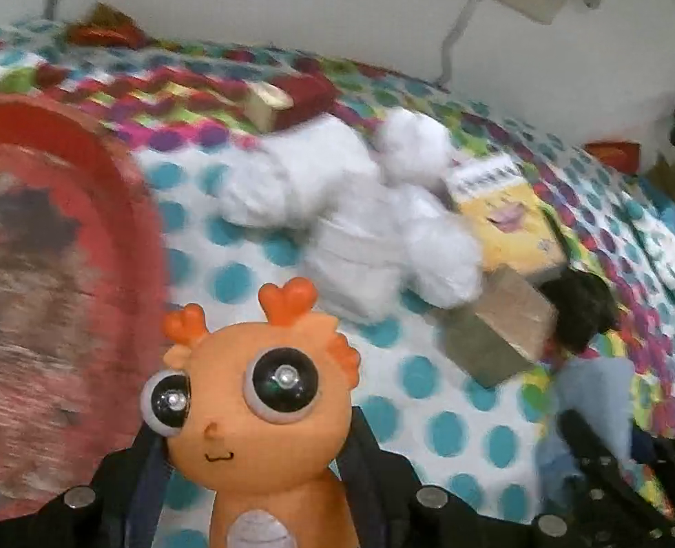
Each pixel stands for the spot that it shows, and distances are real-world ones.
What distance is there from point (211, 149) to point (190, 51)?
14.4 cm

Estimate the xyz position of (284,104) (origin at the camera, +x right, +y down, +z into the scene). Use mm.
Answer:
(-32, -115, 271)

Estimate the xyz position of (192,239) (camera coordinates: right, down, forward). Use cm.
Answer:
(-8.1, -2.0, 22.8)

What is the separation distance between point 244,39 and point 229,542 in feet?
1.303

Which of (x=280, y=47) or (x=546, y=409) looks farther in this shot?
(x=280, y=47)

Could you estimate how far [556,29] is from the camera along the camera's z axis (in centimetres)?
32.4

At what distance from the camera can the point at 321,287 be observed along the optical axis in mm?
209

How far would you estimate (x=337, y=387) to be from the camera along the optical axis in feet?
0.321

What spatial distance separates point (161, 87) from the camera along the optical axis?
0.947ft

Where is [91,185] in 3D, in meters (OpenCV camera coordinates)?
(-0.148, -0.058, 0.225)

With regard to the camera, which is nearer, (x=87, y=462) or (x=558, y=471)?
(x=87, y=462)

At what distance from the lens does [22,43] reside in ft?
0.846

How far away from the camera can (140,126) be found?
0.266 m

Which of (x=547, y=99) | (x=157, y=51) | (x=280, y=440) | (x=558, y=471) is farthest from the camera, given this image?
(x=547, y=99)

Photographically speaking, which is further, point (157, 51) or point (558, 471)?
point (157, 51)

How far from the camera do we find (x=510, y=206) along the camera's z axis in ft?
0.840

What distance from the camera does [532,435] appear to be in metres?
0.226

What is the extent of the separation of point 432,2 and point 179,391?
378 mm

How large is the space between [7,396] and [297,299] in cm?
15.8

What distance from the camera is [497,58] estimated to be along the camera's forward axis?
1.192ft

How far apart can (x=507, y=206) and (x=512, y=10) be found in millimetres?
215

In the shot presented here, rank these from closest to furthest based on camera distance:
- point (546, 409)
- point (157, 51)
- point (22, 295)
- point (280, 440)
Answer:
point (280, 440)
point (22, 295)
point (546, 409)
point (157, 51)

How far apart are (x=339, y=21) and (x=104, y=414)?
363 millimetres
